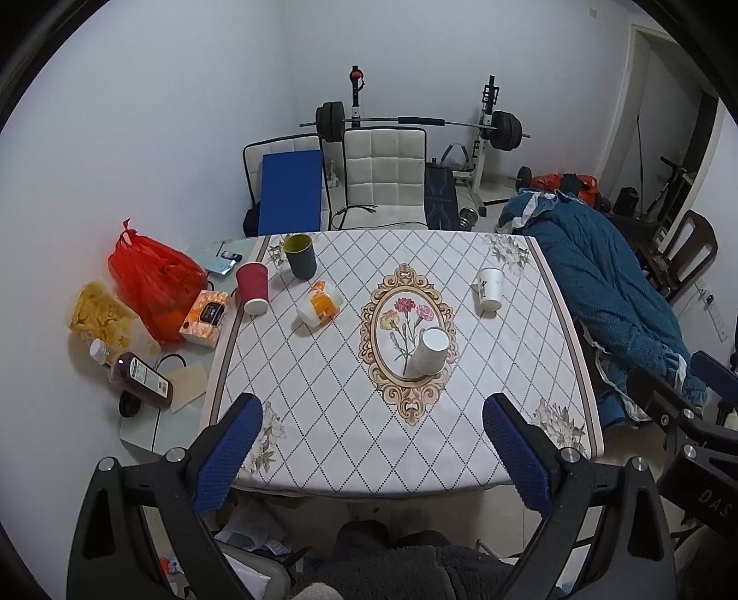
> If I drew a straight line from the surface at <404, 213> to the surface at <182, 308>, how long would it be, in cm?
The segment joining the surface at <404, 213> and the surface at <182, 308> has a length of 116.9 centimeters.
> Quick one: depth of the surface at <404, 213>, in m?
Relative to the camera, the surface at <404, 213> sits at a depth of 1.429 meters.
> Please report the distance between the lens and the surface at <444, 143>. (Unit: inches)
Measured from the camera, the surface at <444, 143> is 85.1 inches away.
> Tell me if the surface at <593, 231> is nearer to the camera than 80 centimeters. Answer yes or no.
No.
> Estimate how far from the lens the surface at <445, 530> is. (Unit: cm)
Looking through the camera, the surface at <445, 530> is about 91.8 centimeters away.
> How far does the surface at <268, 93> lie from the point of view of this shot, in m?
Looking through the camera, the surface at <268, 93> is about 1.284 meters away.
